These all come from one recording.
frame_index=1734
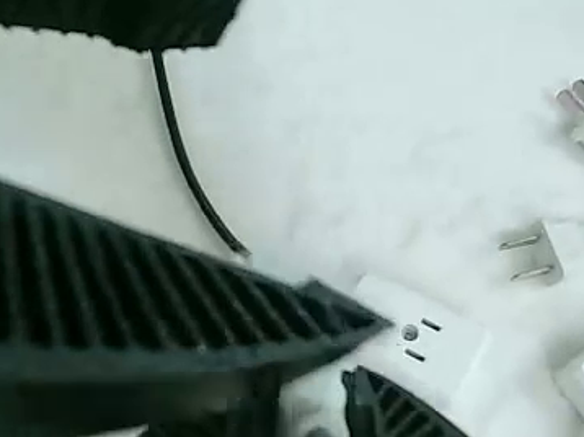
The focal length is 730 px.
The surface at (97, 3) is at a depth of 10.0 centimeters.
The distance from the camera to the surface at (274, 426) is 12.3 centimeters.
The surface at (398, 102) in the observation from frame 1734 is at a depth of 29.6 centimeters.
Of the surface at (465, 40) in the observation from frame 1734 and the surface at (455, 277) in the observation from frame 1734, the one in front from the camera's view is the surface at (455, 277) in the observation from frame 1734.
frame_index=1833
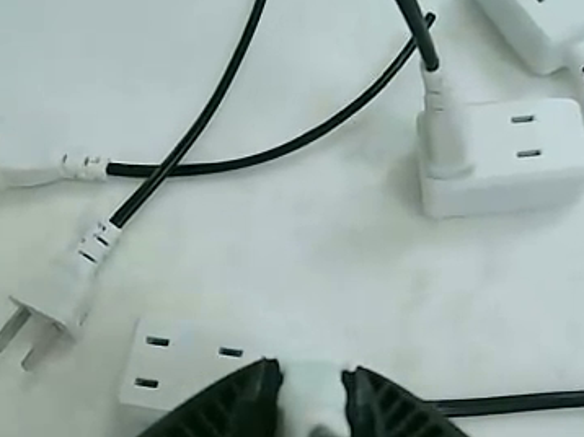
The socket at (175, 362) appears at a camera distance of 20.6 centimeters.
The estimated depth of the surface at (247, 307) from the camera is 23.3 centimeters.
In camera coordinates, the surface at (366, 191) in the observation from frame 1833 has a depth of 24.3 centimeters.
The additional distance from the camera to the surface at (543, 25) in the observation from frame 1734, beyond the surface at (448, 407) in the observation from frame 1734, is 6.7 centimeters.
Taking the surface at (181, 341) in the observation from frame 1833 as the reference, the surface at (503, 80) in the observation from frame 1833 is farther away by 4.4 centimeters.
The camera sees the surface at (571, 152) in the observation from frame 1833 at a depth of 22.0 centimeters.
